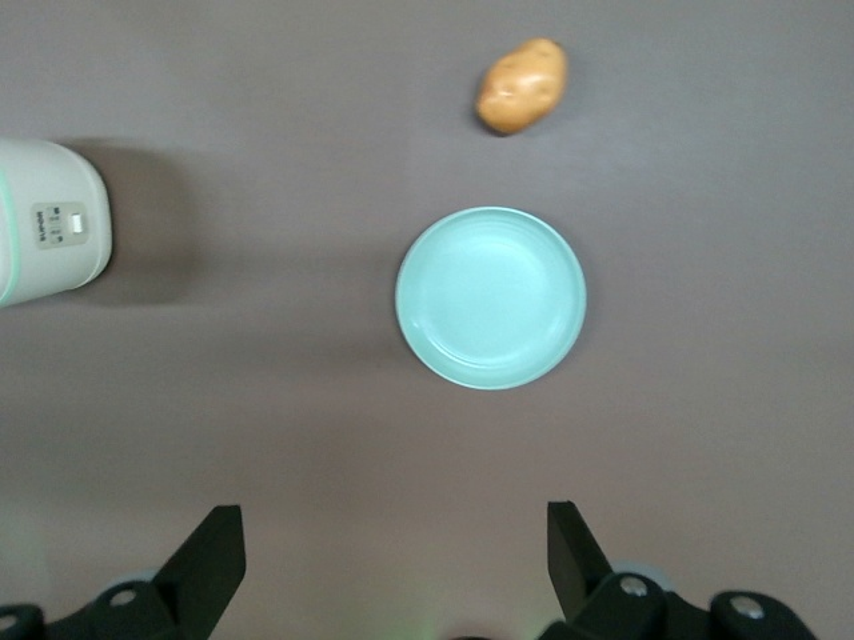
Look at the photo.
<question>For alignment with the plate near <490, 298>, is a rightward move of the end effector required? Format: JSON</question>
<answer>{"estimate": true}</answer>
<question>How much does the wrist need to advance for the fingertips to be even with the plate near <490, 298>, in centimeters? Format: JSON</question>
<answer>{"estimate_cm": 41.2}</answer>
